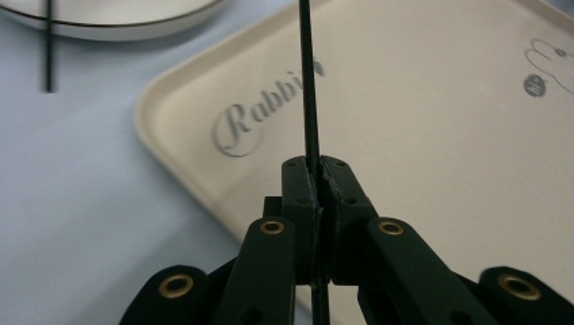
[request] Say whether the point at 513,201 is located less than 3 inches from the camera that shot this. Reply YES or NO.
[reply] NO
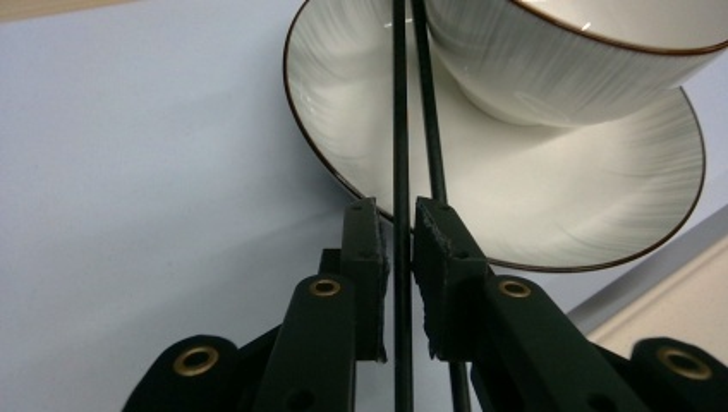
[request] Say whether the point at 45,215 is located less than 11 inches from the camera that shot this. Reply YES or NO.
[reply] YES
